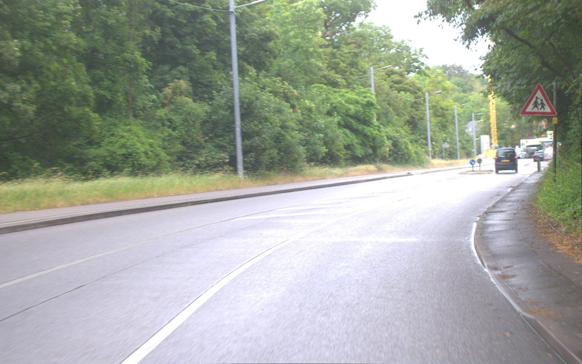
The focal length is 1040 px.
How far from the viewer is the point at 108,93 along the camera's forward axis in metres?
44.9

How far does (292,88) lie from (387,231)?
4306cm

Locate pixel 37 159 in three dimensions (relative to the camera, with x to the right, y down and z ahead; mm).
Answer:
(-9889, -739, 40828)

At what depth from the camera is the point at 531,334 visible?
9474 millimetres

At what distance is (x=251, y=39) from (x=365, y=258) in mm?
43868

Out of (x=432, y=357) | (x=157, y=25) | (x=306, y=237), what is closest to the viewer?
(x=432, y=357)

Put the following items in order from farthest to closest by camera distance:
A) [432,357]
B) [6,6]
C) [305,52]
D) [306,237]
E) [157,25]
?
[305,52]
[157,25]
[6,6]
[306,237]
[432,357]

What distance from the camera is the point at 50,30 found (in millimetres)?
38689

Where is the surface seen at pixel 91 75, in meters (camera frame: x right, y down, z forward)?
(-7.97, -4.11, 41.87)

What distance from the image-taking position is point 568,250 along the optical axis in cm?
1556

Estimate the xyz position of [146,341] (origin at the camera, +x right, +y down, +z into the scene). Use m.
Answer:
(-1.22, 1.38, 8.87)

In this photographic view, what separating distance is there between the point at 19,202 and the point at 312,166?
37304mm

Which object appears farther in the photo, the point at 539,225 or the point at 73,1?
the point at 73,1

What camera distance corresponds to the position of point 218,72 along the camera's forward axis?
52389 millimetres

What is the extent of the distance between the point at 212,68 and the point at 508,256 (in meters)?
39.5

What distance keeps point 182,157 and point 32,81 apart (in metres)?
7.24

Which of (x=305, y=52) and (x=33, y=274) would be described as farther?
(x=305, y=52)

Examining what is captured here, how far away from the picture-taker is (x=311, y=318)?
33.7 ft

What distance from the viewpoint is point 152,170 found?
43.9m

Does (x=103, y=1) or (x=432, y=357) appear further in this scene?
(x=103, y=1)

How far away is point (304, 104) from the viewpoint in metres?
65.4

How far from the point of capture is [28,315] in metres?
10.1

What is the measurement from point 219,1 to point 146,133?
33.5ft
